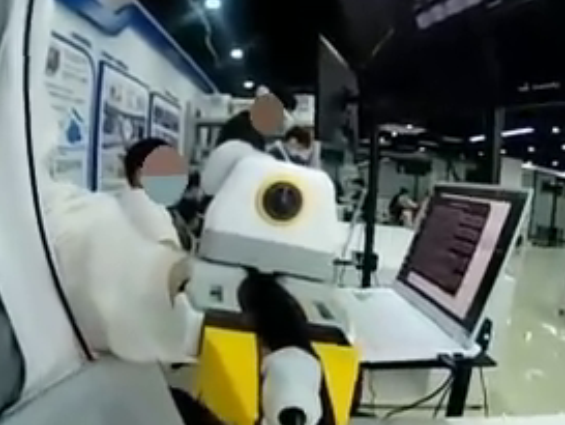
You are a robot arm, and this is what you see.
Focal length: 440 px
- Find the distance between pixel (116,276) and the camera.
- 320 mm
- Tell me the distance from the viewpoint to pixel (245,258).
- 246 mm
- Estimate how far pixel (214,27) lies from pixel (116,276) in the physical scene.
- 4217 mm
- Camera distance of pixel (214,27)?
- 4040 mm
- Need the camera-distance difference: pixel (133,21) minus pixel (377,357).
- 2291 mm
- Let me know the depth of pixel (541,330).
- 3374 mm
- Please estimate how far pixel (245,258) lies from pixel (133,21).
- 3155 mm
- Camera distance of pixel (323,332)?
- 192 mm
